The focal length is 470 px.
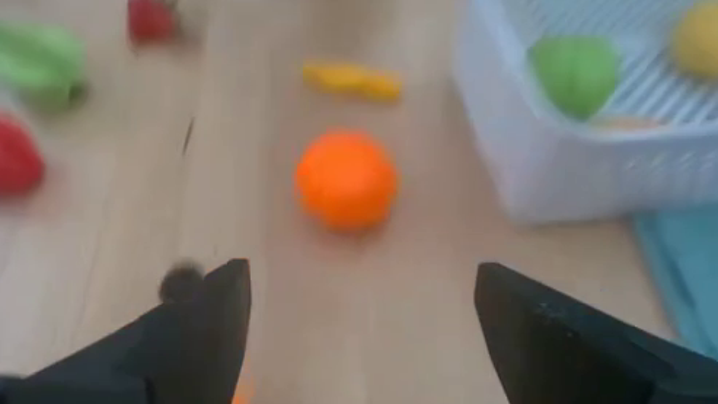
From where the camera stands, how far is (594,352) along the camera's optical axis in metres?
0.072

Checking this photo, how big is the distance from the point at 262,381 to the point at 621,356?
0.578 ft

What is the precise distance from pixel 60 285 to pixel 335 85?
19.6cm

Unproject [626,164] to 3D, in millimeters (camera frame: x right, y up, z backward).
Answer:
(112, 16, -208)

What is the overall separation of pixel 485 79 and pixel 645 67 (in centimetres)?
13.5

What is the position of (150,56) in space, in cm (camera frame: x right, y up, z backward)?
(-14.6, 10.2, -32.3)

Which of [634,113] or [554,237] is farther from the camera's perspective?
[634,113]

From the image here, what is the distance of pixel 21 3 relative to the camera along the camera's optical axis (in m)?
0.352

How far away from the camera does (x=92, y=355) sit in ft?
0.200

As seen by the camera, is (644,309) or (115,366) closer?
(115,366)

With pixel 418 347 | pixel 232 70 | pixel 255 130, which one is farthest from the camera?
pixel 232 70

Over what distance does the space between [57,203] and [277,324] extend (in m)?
0.149

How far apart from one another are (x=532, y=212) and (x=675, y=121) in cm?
12.2

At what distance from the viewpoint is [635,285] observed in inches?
9.64

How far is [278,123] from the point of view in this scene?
29.4 centimetres

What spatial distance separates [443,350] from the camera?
224 millimetres

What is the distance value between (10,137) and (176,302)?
234mm

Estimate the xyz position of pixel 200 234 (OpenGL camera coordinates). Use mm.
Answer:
(-87, -17, -252)

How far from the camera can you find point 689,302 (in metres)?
0.238

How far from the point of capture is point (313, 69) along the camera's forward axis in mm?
308

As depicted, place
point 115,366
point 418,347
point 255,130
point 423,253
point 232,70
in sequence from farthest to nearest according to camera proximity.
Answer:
point 232,70 > point 255,130 > point 423,253 > point 418,347 > point 115,366

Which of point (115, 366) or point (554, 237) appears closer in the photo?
point (115, 366)

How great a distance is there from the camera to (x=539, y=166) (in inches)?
8.62
